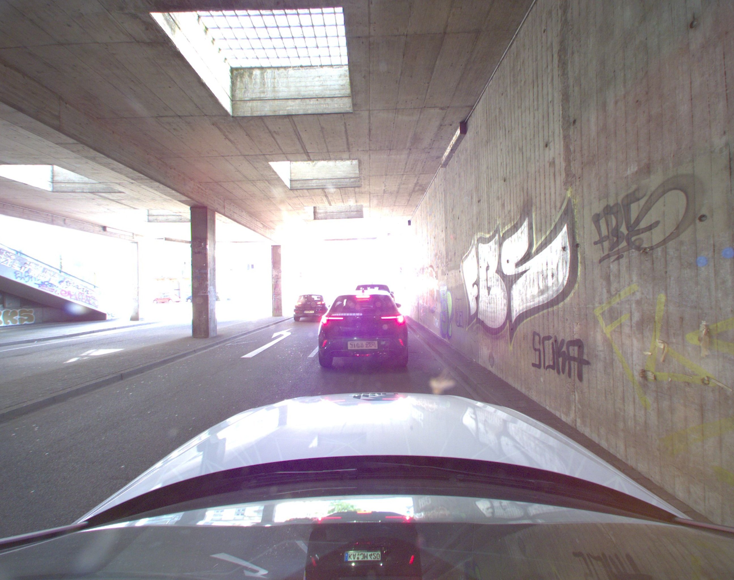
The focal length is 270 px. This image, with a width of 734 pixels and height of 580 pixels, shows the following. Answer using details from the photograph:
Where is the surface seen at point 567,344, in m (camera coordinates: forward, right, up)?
(2.87, 2.04, -0.58)

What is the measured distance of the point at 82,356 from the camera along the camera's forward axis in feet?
22.2

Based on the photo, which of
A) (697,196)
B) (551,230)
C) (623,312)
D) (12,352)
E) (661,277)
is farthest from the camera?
(12,352)

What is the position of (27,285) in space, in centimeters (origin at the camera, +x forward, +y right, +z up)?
(1203, -1507, 15)

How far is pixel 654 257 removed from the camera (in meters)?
1.99

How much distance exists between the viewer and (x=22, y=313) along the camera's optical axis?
522 inches

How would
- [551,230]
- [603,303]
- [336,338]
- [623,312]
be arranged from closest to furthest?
[623,312] < [603,303] < [551,230] < [336,338]

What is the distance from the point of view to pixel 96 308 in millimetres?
15020

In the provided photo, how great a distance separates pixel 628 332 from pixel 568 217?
1.23m

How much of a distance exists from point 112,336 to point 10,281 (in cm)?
617

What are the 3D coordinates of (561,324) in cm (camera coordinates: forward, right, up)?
(295, 204, -39)

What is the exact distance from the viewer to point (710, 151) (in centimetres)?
165

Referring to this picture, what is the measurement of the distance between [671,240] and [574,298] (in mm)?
989

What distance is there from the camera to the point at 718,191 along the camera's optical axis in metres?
1.61

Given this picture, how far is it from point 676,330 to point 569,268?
3.55ft

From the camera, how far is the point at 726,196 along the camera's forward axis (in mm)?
1578

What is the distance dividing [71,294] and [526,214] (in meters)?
19.9

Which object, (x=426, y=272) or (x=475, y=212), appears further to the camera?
(x=426, y=272)

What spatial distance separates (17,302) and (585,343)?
71.1 feet

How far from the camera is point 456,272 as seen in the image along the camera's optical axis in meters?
6.56

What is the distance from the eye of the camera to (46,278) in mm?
12719

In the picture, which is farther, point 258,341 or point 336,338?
point 258,341
